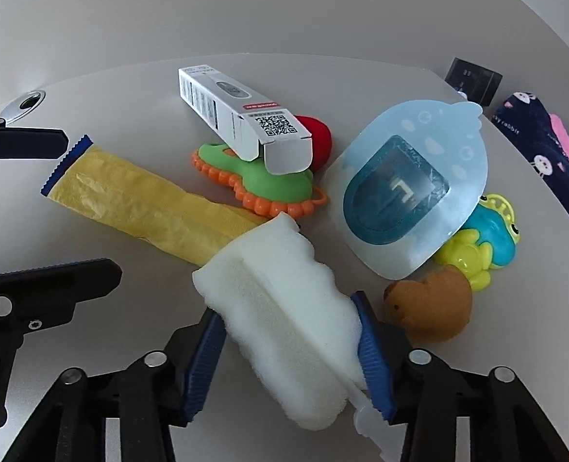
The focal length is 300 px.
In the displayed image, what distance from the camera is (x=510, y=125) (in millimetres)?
429

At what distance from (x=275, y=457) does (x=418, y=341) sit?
8.4cm

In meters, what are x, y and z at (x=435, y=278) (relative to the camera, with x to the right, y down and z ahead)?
(0.073, 0.023, 0.129)

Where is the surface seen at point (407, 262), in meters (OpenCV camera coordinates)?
(0.062, 0.016, 0.142)

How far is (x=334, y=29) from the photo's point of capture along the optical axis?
1.027 feet

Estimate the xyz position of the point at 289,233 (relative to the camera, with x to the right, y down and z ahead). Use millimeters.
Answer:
(2, 1, 117)

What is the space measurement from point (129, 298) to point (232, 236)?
0.060m

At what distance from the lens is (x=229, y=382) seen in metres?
0.114

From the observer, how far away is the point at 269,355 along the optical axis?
9.5 centimetres

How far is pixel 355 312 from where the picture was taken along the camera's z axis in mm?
102

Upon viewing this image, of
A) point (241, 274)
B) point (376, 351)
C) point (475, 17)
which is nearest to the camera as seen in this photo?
point (376, 351)

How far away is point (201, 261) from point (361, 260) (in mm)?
85

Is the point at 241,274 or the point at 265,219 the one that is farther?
the point at 265,219

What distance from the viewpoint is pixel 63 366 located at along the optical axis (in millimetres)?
100

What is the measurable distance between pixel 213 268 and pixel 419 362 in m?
0.080

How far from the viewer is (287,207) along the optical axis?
0.147 m

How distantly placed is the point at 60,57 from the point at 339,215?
0.343m

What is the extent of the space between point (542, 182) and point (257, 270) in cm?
37.6

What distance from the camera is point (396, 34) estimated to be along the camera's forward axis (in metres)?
0.336

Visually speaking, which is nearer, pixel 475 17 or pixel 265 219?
pixel 265 219

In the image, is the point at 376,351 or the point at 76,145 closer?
the point at 376,351

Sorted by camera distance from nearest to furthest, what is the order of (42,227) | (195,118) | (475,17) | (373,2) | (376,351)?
(376,351) < (42,227) < (195,118) < (373,2) < (475,17)

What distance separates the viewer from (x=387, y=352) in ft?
0.259
